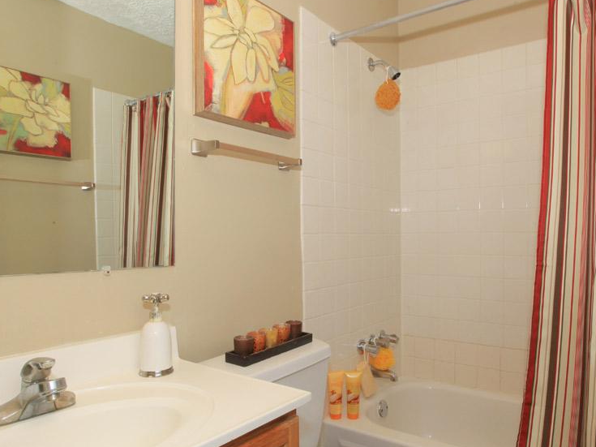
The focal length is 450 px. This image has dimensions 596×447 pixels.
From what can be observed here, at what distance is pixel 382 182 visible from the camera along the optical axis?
7.64ft

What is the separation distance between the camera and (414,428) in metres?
2.15

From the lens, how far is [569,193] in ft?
4.60

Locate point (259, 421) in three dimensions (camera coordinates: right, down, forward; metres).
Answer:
(-0.07, 0.38, 0.84)

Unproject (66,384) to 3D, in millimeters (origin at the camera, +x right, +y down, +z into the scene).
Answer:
(-477, 335, 965)

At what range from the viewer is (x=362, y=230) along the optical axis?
2145 mm

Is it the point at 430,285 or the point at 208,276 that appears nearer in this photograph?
the point at 208,276

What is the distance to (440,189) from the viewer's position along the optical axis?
2.35 metres

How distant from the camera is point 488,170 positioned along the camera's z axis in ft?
7.20

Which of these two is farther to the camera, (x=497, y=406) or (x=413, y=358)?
(x=413, y=358)

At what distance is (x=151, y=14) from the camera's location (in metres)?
1.31

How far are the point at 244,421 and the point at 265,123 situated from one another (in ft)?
3.46

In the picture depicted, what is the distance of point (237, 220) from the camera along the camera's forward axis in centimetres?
153

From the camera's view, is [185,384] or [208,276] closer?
[185,384]

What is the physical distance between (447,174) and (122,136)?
166 centimetres

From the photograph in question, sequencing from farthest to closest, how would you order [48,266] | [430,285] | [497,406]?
1. [430,285]
2. [497,406]
3. [48,266]

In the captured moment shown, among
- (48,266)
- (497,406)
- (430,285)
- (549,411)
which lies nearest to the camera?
(48,266)

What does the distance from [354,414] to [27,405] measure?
1.28m

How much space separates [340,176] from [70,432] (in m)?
1.42

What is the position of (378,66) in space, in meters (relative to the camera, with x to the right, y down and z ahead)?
(0.42, -0.80, 2.31)

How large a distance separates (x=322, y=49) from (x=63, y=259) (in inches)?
52.5

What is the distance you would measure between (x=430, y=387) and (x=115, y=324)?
5.38ft

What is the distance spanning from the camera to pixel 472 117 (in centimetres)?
226
